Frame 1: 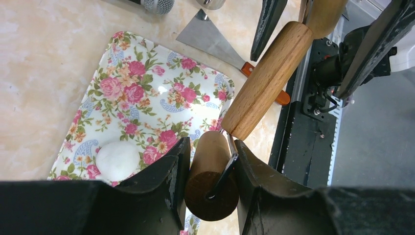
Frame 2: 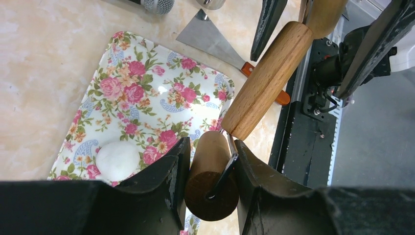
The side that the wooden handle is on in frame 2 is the right.
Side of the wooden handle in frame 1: right.
